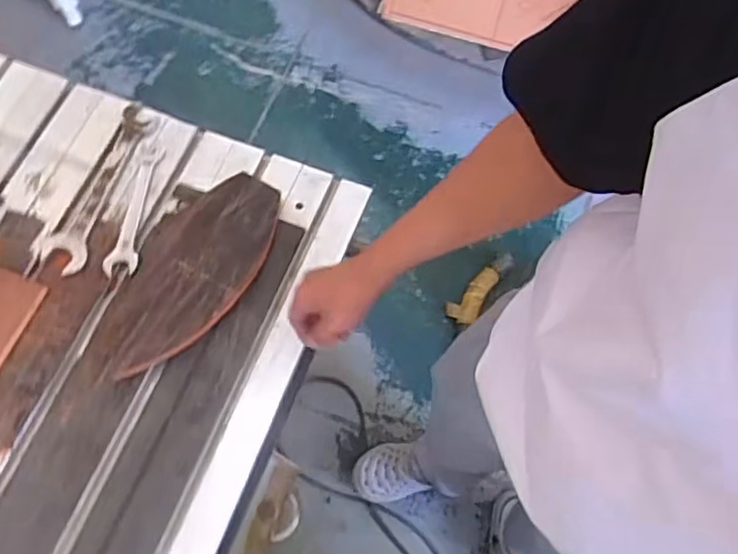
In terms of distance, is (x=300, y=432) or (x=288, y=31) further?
(x=288, y=31)

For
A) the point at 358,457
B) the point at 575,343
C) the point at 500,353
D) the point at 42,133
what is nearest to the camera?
the point at 575,343

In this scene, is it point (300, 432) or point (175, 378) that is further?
point (300, 432)

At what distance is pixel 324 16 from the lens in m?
1.896

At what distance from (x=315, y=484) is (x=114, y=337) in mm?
799

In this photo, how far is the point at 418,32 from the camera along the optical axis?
183.6 centimetres

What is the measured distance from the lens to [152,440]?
71.3 cm

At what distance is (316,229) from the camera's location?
83.3 centimetres

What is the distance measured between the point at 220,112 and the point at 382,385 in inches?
38.04

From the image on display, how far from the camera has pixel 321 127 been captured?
1.752 meters

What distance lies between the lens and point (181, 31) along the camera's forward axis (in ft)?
6.087

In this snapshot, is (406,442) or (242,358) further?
(406,442)

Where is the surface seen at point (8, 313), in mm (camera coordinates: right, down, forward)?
(-428, 43, 756)

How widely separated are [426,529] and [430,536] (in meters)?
0.015

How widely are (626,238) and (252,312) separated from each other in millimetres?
471

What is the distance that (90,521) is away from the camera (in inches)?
26.74

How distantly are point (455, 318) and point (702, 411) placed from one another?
4.220 ft

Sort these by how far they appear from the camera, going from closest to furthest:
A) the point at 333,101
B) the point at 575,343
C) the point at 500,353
the point at 575,343 → the point at 500,353 → the point at 333,101

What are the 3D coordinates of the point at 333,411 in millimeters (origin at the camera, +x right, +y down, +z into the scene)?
(-81, 313, 1484)

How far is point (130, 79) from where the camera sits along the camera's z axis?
1792mm

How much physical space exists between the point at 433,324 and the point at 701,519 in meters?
1.262

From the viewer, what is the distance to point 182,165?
0.854m

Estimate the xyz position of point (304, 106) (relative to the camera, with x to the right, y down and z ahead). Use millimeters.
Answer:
(-177, -469, 1760)
